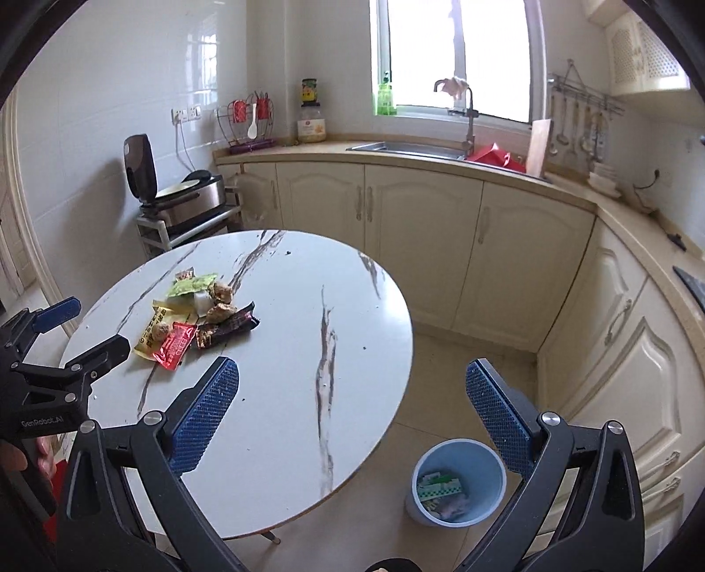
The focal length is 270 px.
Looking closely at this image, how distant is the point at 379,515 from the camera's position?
0.58 meters

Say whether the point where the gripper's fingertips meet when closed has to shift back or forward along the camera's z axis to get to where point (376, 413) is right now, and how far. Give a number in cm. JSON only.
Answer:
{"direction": "forward", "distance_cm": 8.7}

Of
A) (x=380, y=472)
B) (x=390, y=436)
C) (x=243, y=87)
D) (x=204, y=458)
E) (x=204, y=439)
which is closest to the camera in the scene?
(x=204, y=439)

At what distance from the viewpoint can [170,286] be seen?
0.39 m

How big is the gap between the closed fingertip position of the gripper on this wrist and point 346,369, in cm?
13.8

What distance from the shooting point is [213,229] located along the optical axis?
1018 millimetres

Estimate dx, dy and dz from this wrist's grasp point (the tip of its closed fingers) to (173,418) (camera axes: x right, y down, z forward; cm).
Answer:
(-5.5, 0.4, -6.6)

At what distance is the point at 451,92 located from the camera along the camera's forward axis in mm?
875

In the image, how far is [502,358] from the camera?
40.62 inches

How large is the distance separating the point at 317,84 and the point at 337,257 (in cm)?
135.2

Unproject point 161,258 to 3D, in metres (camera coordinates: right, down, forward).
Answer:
(-0.399, -0.056, 0.475)

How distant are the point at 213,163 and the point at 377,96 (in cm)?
92.9

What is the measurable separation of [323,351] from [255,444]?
0.398 ft

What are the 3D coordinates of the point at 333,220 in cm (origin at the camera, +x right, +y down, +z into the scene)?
(-6.6, -25.7, 107.8)

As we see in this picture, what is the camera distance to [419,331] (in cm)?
117.8

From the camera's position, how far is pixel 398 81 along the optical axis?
3.840ft

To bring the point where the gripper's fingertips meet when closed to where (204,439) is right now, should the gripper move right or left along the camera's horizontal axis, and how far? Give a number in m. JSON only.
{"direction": "left", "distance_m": 0.051}

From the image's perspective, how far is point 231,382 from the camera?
0.328 feet

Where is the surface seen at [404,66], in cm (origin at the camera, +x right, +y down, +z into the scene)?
(29.7, -118.5, 110.8)

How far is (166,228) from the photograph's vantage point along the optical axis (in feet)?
2.70

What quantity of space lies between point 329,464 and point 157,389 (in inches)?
7.89

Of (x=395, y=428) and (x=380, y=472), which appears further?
(x=395, y=428)

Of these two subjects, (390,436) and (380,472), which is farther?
(390,436)

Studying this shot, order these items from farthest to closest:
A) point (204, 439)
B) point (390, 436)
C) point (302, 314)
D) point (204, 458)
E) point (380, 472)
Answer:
point (390, 436), point (380, 472), point (302, 314), point (204, 458), point (204, 439)

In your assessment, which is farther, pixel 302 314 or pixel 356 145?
pixel 356 145

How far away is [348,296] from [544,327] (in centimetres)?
95.1

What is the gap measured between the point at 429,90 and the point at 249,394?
154.0 cm
